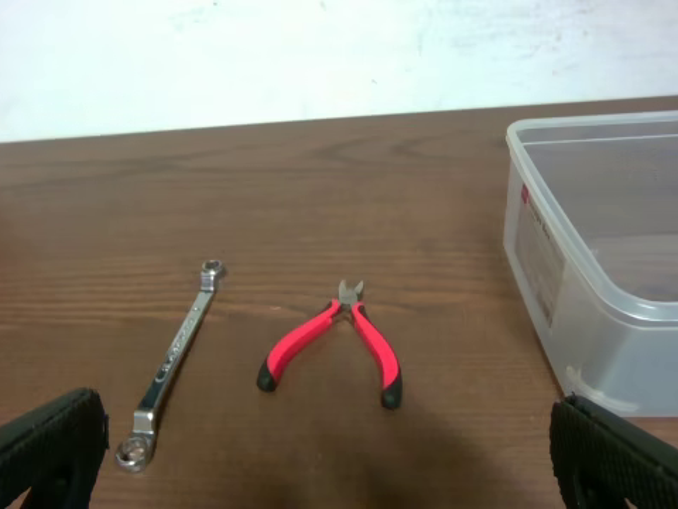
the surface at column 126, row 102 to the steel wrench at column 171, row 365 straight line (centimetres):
43
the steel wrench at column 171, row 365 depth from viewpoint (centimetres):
29
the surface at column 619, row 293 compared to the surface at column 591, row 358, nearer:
surface at column 619, row 293
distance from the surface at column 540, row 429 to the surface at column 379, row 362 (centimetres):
10
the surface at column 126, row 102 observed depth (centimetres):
58
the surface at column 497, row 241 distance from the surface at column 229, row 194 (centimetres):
26
